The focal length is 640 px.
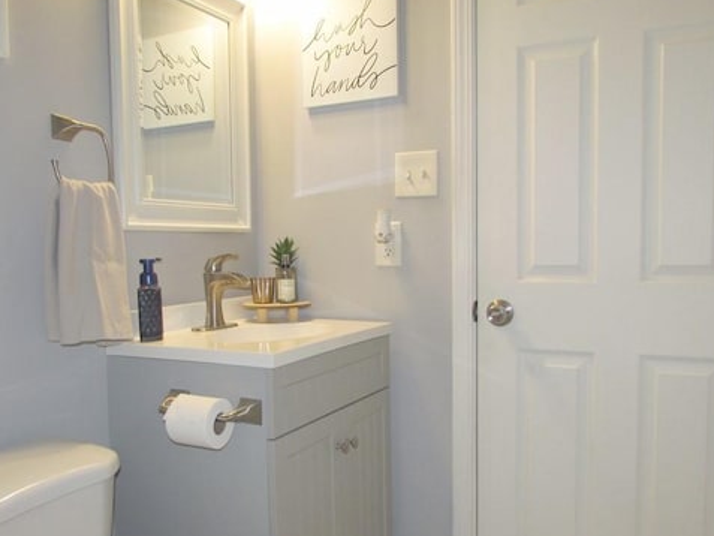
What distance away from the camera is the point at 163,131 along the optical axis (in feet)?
5.74

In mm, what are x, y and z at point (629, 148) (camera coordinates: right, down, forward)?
(691, -301, 1687)

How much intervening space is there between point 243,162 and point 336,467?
1.00 meters

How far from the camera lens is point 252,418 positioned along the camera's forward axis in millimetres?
1339

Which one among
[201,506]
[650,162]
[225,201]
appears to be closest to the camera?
[201,506]

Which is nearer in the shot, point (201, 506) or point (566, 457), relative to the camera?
point (201, 506)

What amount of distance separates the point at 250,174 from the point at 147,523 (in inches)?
43.1

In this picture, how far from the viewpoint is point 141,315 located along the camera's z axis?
1.53 metres

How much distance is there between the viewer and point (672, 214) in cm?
165

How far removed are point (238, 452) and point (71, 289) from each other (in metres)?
0.50

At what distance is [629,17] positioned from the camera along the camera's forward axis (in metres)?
1.68

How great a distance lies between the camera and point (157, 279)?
1653 mm

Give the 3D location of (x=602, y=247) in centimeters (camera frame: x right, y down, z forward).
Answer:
(64, -5, 172)

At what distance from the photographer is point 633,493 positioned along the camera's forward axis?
66.9 inches

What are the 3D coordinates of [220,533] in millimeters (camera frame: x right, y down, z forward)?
(-302, 590, 1387)

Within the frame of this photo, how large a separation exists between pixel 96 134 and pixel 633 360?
58.0 inches

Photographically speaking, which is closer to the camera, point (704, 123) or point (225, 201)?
point (704, 123)

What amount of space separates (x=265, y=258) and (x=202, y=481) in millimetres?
871

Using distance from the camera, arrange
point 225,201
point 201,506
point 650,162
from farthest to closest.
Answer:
1. point 225,201
2. point 650,162
3. point 201,506

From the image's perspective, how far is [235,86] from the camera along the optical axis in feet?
6.60

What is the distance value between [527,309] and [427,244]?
1.10ft

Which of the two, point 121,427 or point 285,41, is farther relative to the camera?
point 285,41

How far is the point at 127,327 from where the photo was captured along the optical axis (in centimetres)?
142
